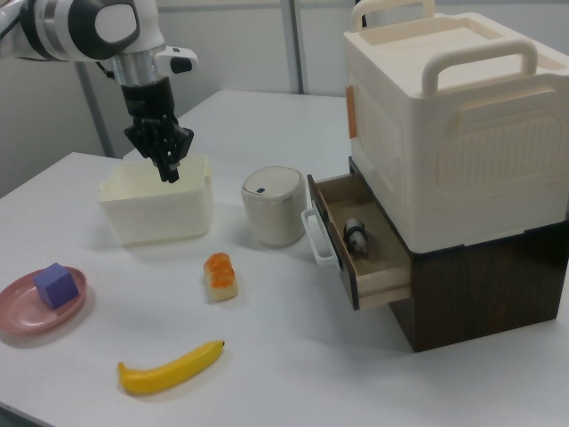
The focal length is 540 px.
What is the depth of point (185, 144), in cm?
88.0
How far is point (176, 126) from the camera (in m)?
0.87
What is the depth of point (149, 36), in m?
0.79
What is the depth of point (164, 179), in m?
0.94
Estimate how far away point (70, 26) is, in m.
0.68
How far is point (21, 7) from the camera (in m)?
0.72
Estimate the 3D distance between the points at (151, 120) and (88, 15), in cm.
21.6
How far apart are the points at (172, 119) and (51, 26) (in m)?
0.23
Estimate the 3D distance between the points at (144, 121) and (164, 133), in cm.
4.1
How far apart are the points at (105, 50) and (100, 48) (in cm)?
0.9
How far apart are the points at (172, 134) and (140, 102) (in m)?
0.08
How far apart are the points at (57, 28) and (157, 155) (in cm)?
27.7
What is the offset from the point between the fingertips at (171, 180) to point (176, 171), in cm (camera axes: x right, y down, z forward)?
1.3, -1.4, -2.1
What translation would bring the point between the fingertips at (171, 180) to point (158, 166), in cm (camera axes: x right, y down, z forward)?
-1.7, -2.2, -1.9
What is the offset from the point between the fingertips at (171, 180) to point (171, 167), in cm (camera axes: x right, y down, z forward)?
0.6, -1.9, -2.7
